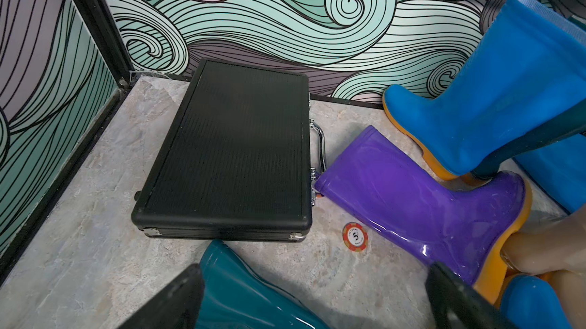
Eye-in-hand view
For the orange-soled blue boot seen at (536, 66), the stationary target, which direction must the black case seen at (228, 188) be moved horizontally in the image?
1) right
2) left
1
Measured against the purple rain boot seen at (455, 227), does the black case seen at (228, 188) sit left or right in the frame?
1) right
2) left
2
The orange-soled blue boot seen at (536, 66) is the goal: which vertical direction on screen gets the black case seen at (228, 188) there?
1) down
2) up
2
